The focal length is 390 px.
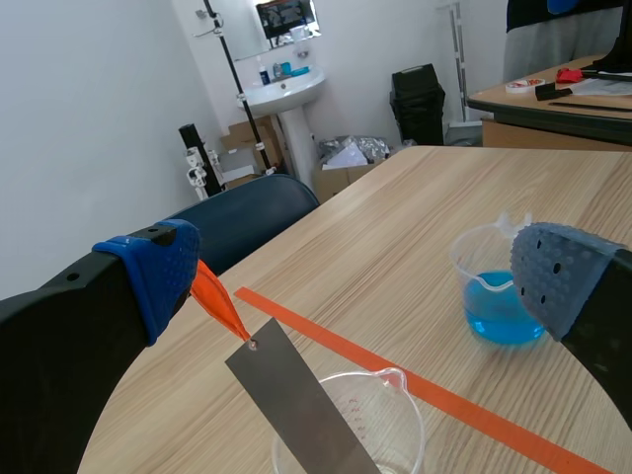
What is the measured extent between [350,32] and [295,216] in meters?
2.19

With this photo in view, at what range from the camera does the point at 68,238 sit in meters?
1.30

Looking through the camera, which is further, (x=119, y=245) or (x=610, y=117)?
(x=610, y=117)

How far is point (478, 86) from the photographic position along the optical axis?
258.2 centimetres

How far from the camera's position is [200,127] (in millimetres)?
2274

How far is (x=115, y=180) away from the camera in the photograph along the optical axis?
1537mm

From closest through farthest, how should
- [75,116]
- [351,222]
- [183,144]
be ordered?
[351,222] → [75,116] → [183,144]

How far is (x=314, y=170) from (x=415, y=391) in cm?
230.8

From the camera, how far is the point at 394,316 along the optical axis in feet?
1.42

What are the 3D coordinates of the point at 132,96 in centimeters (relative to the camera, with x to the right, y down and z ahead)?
(-83.0, -65.9, 171.4)

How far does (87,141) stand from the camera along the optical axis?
1.43 metres

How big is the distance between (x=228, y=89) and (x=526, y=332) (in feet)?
8.14

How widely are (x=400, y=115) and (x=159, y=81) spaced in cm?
143.0

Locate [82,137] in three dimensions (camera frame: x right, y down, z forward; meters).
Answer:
(-0.869, -0.391, 1.411)

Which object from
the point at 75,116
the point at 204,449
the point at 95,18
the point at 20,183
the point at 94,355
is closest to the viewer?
the point at 94,355

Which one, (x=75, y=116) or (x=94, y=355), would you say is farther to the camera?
(x=75, y=116)

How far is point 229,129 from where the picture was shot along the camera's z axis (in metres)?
2.57

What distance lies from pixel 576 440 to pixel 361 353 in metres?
0.19

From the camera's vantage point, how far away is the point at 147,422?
1.302 ft

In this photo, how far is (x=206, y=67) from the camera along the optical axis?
7.809ft

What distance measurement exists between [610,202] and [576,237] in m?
0.53

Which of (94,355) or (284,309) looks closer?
(94,355)

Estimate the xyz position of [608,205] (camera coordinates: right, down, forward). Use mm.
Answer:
(375, -50, 498)
